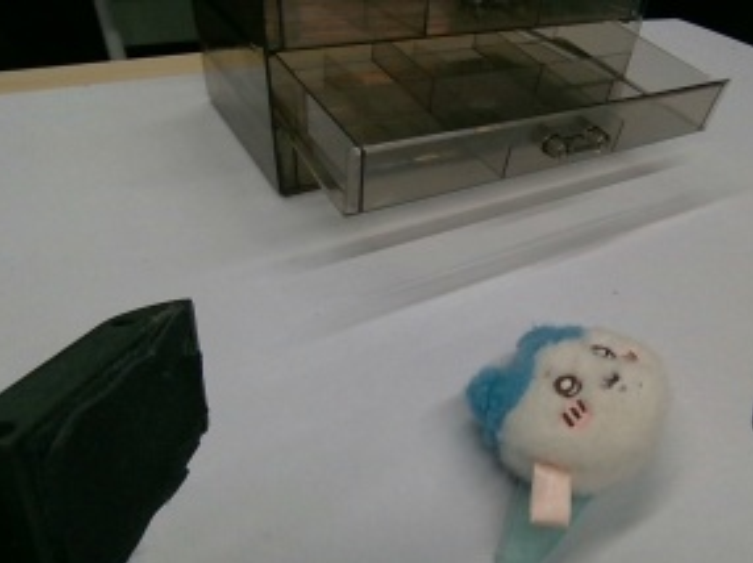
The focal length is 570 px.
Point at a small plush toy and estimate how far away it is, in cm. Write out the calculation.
Position in the image: (567, 403)
Edge pixels: (475, 376), (604, 488)
Span in pixels = sqrt((604 - 475)^2 + (488 - 376)^2) = 171 px
Real span: about 5.2 cm
Distance = focal length * real span / span in pixels = 570 * 5.2 / 171 = 17.3 cm
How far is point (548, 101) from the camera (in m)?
0.339
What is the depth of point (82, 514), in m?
0.063
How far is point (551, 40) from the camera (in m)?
0.326
